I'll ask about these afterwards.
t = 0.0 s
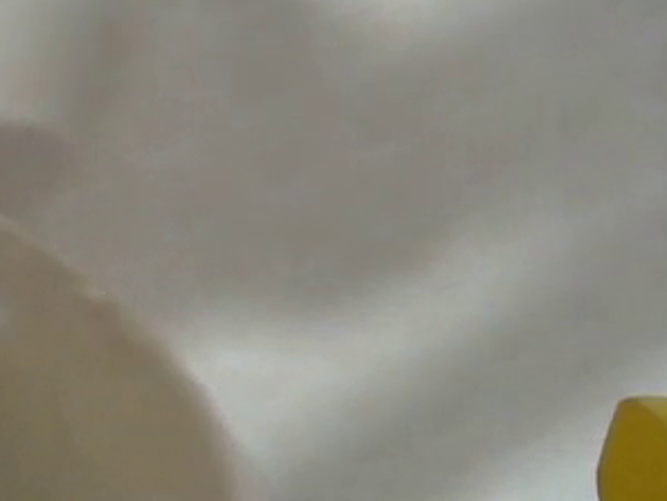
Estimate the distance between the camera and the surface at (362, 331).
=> About 19.5 inches
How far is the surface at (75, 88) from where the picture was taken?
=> About 13.9 inches
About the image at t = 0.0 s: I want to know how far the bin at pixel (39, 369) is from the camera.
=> About 13.3 inches
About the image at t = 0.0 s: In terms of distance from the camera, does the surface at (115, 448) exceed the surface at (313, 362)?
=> Nope
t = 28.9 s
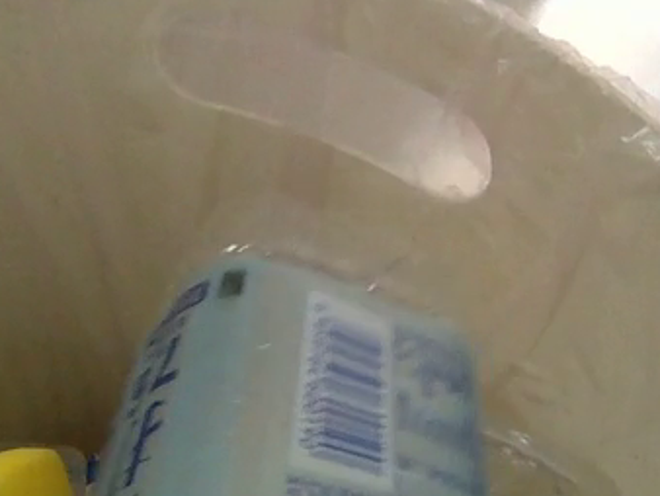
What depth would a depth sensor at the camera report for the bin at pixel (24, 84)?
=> About 7.6 inches
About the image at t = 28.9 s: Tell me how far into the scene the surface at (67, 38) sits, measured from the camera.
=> About 7.3 inches
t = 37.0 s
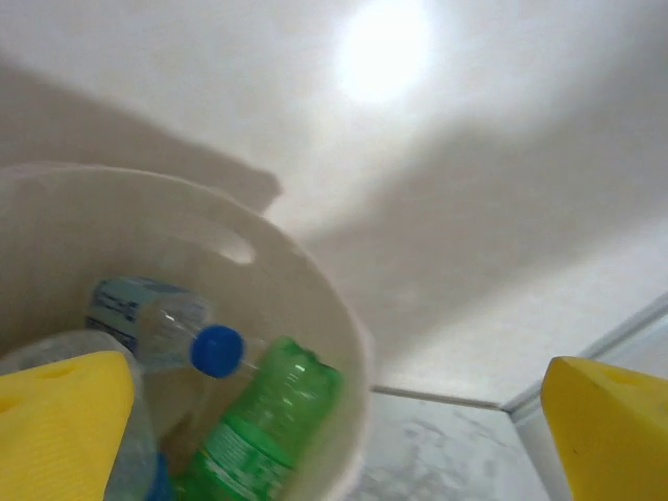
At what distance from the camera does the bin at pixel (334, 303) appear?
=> About 13.0 inches
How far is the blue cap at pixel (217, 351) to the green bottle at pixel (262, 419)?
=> About 2.1 inches
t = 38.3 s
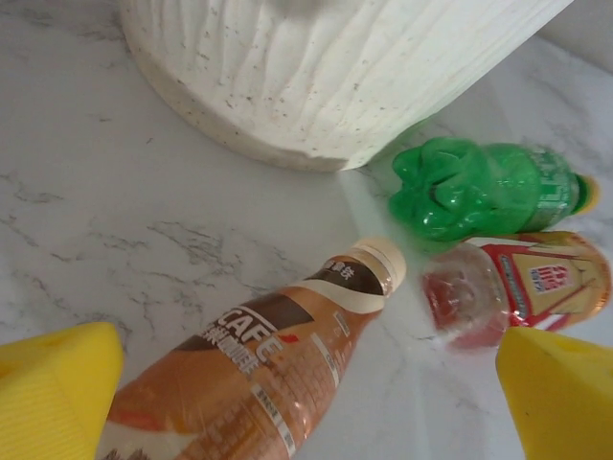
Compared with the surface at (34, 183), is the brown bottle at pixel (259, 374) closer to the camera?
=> Yep
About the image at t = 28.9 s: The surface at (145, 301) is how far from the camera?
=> About 10.5 inches
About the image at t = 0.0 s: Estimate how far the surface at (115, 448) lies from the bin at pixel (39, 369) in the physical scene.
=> About 1.9 inches
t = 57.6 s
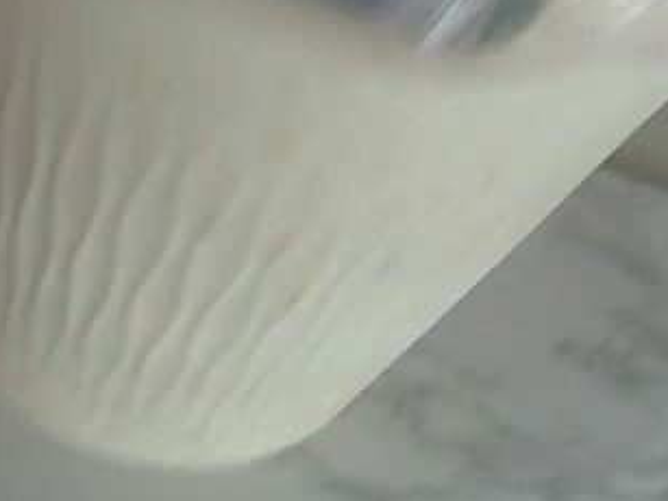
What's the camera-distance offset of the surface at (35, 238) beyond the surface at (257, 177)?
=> About 1.9 inches
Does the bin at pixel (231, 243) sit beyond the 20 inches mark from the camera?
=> Nope
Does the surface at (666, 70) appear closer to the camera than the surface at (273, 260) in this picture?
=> Yep
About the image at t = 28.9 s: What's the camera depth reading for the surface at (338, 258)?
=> About 9.1 inches
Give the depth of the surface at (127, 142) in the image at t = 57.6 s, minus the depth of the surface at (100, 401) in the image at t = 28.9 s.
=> -3.7 inches
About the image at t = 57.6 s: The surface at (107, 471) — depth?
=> About 13.6 inches
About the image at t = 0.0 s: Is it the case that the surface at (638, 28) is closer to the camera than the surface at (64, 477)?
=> Nope
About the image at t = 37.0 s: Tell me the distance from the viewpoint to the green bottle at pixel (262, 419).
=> About 10.6 inches
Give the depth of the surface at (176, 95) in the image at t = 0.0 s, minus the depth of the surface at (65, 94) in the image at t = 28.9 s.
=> 6.7 inches
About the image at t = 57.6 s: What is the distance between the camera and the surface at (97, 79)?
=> About 7.5 inches
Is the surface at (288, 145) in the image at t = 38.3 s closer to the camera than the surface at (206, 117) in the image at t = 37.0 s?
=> Yep
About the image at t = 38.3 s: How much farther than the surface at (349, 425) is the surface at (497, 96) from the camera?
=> About 6.1 inches
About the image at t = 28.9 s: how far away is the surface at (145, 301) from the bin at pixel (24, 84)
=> About 3.7 inches
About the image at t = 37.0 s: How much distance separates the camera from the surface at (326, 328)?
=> About 12.9 inches
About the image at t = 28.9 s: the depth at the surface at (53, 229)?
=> About 9.1 inches
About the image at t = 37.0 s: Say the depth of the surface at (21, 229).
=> About 10.1 inches
